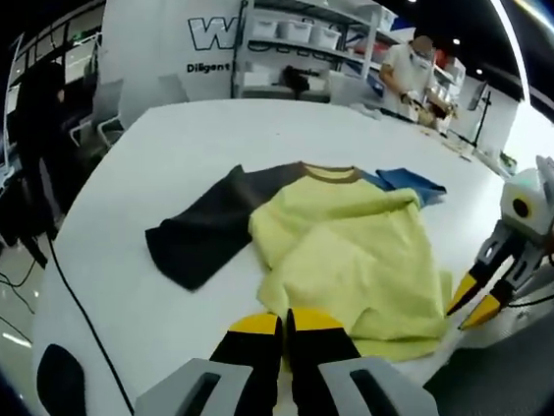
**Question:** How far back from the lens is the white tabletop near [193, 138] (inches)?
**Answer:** Around 19.4 in

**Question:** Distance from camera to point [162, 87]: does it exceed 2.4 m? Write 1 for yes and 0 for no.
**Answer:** 0

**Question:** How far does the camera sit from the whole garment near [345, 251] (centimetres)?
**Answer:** Around 22.1 cm

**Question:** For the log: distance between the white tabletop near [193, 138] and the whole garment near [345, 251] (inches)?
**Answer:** Around 18.3 in

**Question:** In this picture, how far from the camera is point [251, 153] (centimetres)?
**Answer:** Around 43.6 cm

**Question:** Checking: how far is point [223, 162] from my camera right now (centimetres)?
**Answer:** Around 39.5 cm

